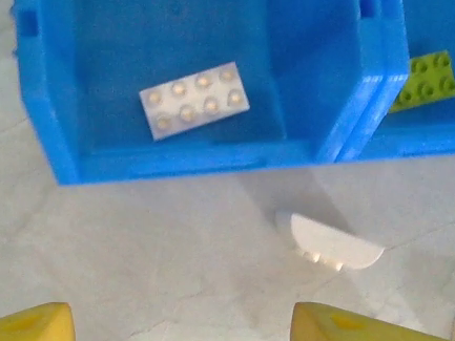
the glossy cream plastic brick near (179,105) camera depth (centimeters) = 26
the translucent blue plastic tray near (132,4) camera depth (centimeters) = 28
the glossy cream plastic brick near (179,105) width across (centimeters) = 3
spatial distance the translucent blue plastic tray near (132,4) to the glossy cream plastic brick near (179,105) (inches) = 3
